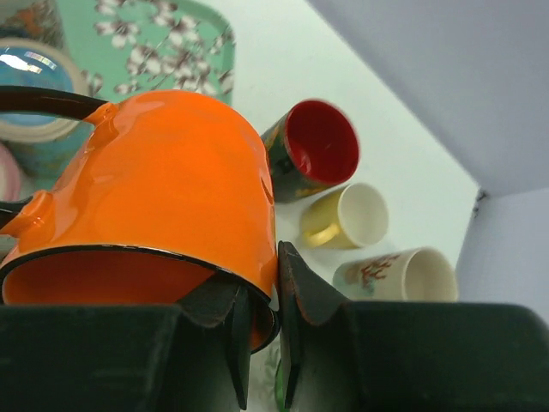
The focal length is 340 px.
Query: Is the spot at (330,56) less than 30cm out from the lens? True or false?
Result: false
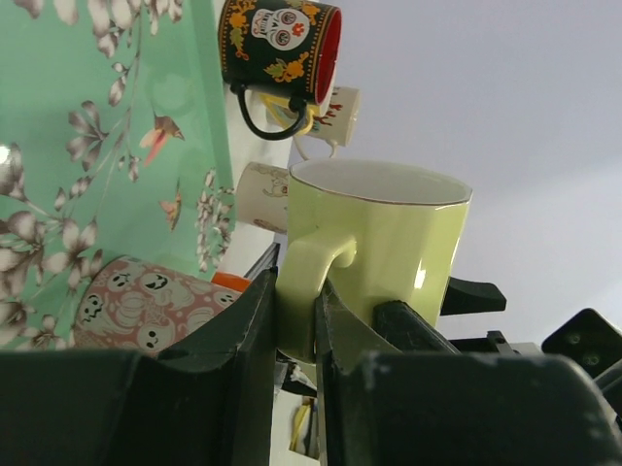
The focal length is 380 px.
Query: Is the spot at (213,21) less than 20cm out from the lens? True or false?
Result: false
